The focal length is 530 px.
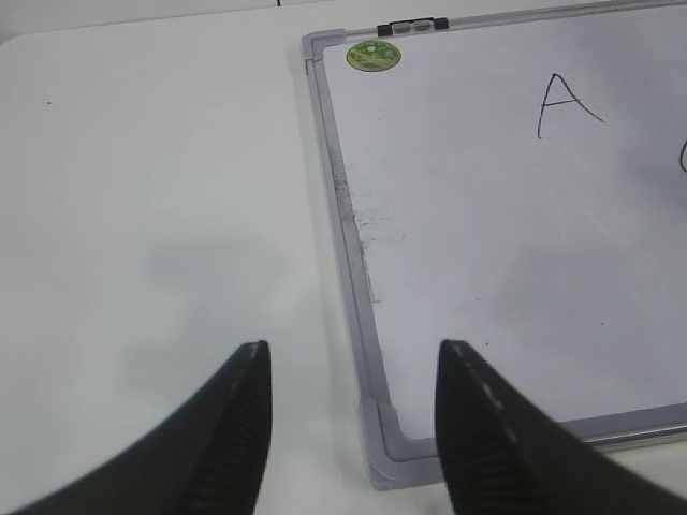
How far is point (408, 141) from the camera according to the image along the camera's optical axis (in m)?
0.46

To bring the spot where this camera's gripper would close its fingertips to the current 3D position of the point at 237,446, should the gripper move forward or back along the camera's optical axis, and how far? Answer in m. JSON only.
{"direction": "back", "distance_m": 0.030}

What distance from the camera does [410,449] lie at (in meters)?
0.30

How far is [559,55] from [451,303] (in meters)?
0.31

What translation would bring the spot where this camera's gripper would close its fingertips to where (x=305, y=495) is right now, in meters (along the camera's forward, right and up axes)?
(0.180, -0.024, -0.109)

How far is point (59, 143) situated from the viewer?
499 millimetres

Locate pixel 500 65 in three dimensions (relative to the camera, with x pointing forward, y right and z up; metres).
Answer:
(0.519, 0.154, 0.170)

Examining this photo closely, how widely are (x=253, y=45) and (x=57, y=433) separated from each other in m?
0.42

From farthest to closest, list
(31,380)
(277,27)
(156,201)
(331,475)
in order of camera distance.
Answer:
(277,27), (156,201), (31,380), (331,475)

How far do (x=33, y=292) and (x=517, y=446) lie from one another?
1.347 ft

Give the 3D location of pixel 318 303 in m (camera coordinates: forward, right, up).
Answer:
(0.376, -0.018, -0.045)

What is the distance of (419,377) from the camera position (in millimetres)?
333

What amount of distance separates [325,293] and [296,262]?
0.120 feet

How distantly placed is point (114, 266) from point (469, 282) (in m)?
0.27

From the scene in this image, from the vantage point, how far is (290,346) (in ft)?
1.17

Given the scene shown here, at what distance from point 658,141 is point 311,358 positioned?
0.34 meters

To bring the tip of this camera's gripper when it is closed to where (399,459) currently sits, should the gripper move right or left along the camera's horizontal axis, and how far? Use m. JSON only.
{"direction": "right", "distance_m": 0.029}

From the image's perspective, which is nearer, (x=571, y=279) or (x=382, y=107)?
(x=571, y=279)

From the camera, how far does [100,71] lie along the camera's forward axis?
0.57 metres

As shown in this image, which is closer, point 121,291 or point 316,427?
point 316,427

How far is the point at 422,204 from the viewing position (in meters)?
0.42

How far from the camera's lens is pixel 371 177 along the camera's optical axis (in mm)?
439

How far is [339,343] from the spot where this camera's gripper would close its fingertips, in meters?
0.24

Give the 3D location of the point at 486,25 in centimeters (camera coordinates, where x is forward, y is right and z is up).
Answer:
(56.2, 15.1, 22.7)

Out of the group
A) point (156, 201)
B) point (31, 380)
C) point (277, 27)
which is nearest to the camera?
point (31, 380)

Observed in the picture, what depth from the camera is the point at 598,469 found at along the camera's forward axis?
0.231 feet

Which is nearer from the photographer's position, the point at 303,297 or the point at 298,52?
the point at 303,297
